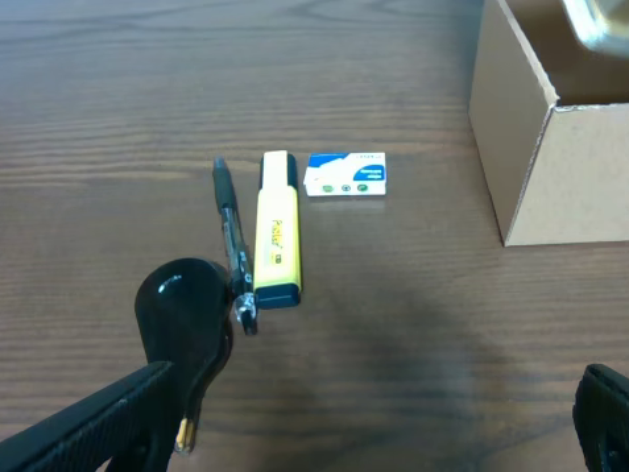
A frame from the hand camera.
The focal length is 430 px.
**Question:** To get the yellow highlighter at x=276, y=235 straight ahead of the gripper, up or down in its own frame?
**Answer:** down

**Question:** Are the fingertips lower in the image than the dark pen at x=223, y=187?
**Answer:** yes

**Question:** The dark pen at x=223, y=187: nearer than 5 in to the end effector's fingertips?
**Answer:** no

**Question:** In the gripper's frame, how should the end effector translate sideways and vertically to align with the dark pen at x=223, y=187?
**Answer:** left by 0.101 m and down by 0.024 m

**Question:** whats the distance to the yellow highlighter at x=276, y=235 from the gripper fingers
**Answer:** about 0.167 m

